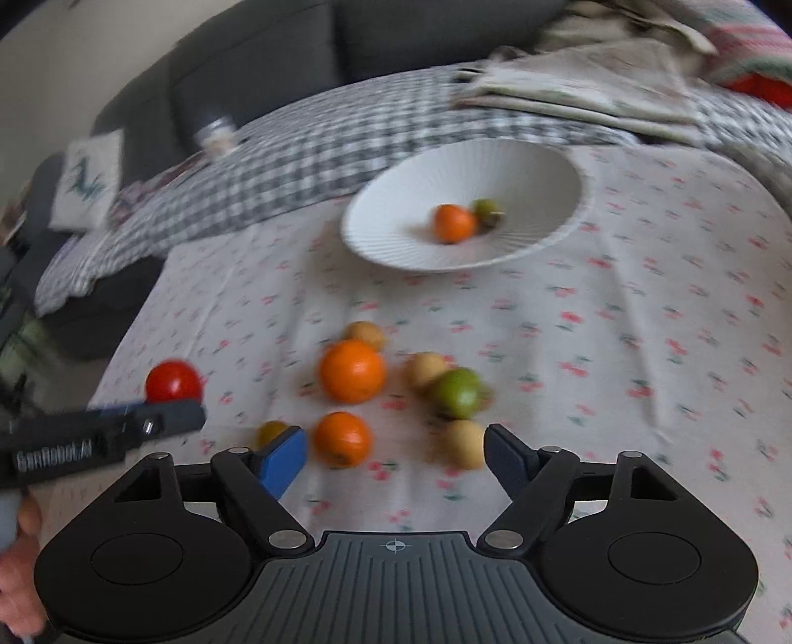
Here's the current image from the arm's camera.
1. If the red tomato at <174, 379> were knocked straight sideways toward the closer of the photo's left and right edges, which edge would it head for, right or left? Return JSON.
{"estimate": "left"}
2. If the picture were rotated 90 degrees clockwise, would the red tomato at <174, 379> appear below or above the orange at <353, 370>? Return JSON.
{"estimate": "above"}
